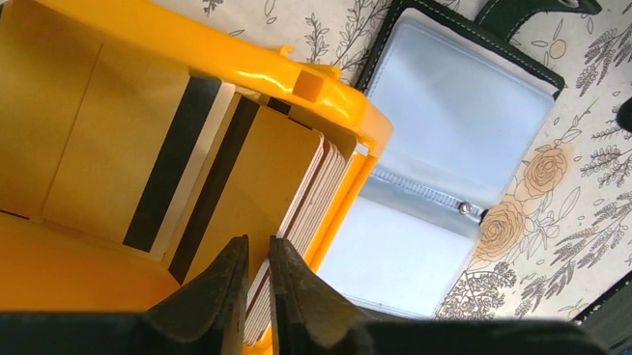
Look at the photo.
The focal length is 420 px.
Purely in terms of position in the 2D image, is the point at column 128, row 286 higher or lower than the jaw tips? lower
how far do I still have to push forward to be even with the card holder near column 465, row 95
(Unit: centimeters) 7.7 centimeters
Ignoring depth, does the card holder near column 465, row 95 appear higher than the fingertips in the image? yes
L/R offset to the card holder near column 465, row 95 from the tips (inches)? 3.7 inches right
